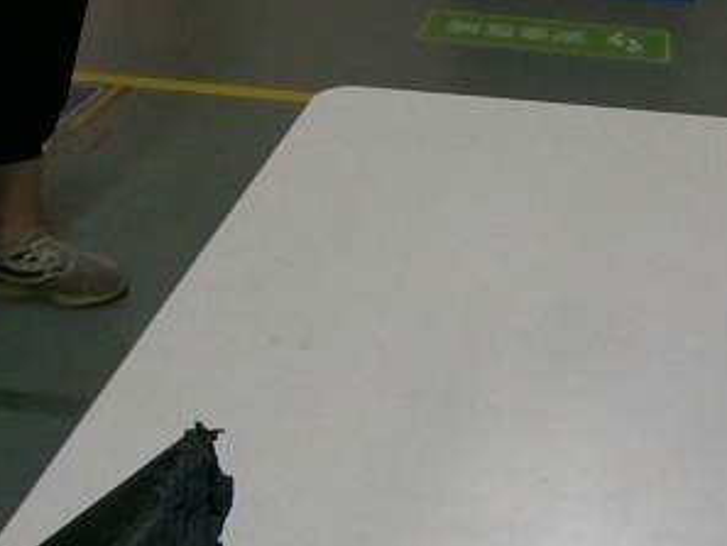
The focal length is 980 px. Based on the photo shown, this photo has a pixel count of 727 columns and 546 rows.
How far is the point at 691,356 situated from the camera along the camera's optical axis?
458 millimetres

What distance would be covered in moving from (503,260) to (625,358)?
0.355ft

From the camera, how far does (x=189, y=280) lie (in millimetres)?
539

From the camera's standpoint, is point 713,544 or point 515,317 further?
point 515,317

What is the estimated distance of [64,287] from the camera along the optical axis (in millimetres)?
1586

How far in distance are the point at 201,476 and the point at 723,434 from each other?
357 millimetres

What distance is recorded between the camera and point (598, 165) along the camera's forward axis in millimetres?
639

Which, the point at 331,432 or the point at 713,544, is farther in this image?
the point at 331,432

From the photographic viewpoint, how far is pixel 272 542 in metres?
0.37

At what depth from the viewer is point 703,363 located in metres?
0.45

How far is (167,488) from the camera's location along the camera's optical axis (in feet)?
0.30

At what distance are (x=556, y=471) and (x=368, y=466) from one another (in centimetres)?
7.7

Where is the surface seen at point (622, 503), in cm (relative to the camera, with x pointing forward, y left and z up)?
(37.6, -10.2, -9.1)

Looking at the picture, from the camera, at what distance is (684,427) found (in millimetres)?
414

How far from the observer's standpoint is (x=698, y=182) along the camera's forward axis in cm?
61.3

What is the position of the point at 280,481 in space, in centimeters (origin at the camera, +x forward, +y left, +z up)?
(40.2, 3.2, -8.3)

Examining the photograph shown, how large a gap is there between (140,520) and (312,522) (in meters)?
0.30

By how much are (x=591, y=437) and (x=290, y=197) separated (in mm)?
275

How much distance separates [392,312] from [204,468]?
0.41m

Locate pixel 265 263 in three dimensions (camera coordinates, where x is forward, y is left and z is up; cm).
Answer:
(55.1, 5.2, 0.5)
